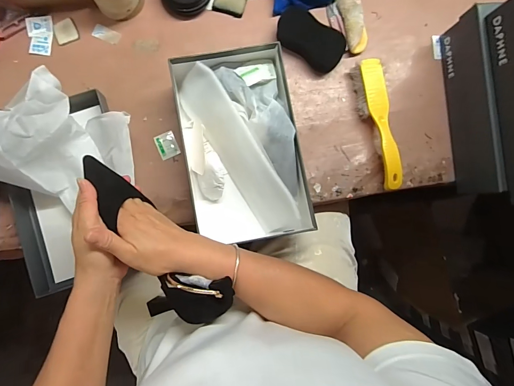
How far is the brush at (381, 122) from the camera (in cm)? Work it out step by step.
Opposite edges: (368, 58), (395, 190)
Real span parallel to the image plane ≈ 23.4 cm
Span in pixels = sqrt((395 - 368)^2 + (190 - 58)^2) = 135 px
Focal length ≈ 320 px
Depth = focal length * real span / span in pixels = 320 * 23.4 / 135 = 55.5 cm
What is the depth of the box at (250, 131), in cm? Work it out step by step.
Opposite edges: (225, 51), (258, 239)
Real span parallel to the image plane ≈ 31.5 cm
Span in pixels = sqrt((258 - 225)^2 + (239 - 51)^2) = 191 px
Depth = focal length * real span / span in pixels = 320 * 31.5 / 191 = 52.8 cm
